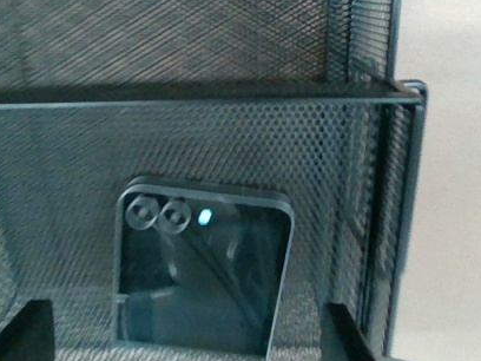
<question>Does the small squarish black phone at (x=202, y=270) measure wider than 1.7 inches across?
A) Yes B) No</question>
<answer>A)</answer>
